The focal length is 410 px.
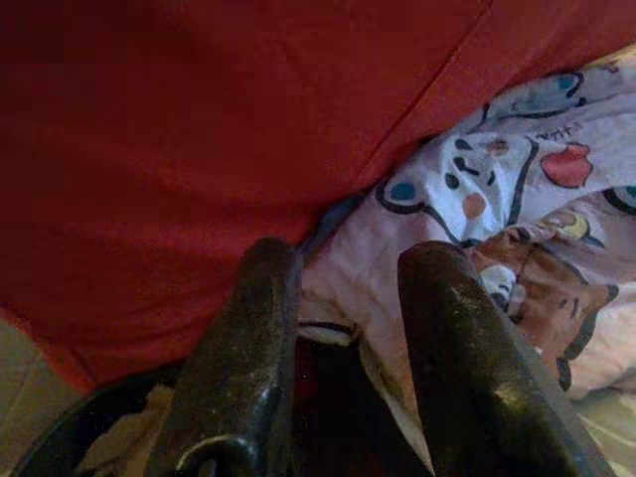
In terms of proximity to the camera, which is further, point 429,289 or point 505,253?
point 505,253

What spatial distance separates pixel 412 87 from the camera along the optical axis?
25.4 cm

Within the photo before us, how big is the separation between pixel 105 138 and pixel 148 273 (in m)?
0.152

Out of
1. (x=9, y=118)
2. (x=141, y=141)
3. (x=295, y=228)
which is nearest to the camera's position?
(x=9, y=118)

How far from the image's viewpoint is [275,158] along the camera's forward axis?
258 millimetres

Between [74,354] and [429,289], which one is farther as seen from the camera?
[74,354]

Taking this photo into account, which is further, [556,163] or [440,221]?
[556,163]

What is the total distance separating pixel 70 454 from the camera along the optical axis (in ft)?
1.451

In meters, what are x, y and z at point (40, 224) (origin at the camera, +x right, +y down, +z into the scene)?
(-0.157, -0.007, 0.224)

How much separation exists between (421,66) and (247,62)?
0.372 feet

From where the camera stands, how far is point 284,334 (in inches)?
2.60

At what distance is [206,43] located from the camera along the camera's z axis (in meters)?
0.156

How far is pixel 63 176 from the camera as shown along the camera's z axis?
0.645ft

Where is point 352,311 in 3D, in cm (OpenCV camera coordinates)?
(3.5, 7.9, 42.2)

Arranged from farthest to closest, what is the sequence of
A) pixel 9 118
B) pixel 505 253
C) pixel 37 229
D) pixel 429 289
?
pixel 505 253
pixel 37 229
pixel 9 118
pixel 429 289

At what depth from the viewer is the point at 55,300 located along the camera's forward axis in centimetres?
30.1

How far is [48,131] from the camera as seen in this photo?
0.559 ft

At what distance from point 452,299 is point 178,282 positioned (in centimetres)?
31.3

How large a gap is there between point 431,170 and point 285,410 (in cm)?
41.3

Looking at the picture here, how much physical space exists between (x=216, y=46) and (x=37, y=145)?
9.2 centimetres

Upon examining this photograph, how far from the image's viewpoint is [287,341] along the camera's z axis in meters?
0.066

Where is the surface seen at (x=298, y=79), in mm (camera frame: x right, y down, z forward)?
(-10, -77, 196)

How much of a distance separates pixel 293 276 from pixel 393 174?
39.6 centimetres
